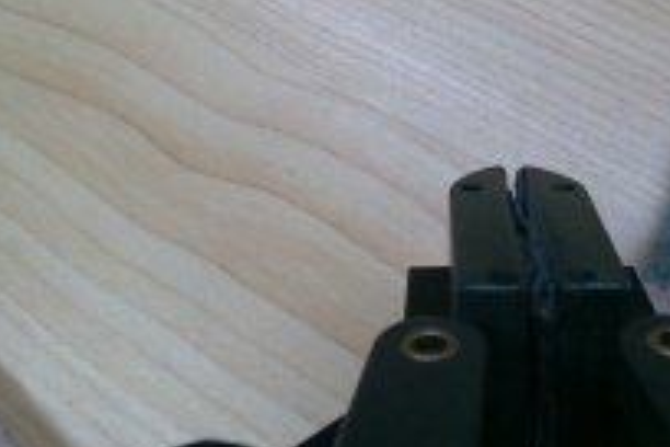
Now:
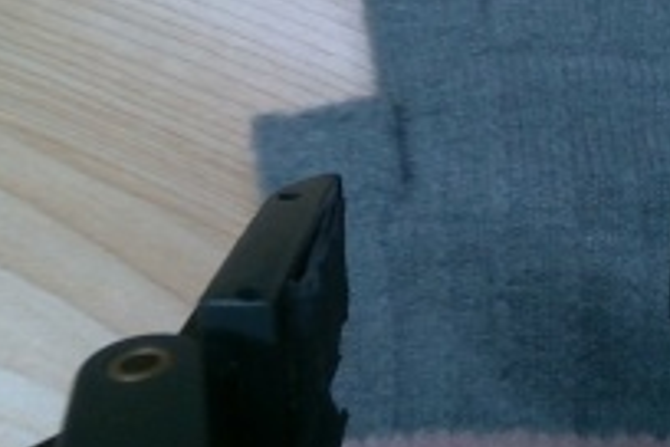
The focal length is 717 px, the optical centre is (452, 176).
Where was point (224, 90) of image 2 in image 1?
[617, 114]
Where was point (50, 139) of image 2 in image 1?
[435, 138]
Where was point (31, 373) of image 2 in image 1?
hidden
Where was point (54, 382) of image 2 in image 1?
hidden
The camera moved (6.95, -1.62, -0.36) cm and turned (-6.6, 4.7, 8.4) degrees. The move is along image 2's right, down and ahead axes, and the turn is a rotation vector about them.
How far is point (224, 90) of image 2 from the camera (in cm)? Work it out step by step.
Match in image 1: (617, 114)
Lens distortion: small
Without the rotation = (617, 114) rotated by (6.6, -4.7, -8.4) degrees = (542, 12)
Parallax in x = 542 - 224 = 318 px
Pixels from centre = 542 - 452 = 90 px
Depth = (focal length * move right - pixels from centre * move ahead) / parallax = (717 * 6.95 - 90 * (-0.36)) / 318 = (4983.15 - (-32.4)) / 318 = 5015.55 / 318 = 15.8 cm
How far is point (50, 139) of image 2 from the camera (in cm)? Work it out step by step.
Match in image 1: (435, 138)
Lens distortion: small
Without the rotation = (435, 138) rotated by (6.6, -4.7, -8.4) degrees = (364, 61)
Parallax in x = 364 - 50 = 314 px
Pixels from centre = 364 - 452 = -88 px
Depth = (focal length * move right - pixels from centre * move ahead) / parallax = (717 * 6.95 - (-88) * (-0.36)) / 314 = (4983.15 - 31.68) / 314 = 4951.47 / 314 = 15.8 cm
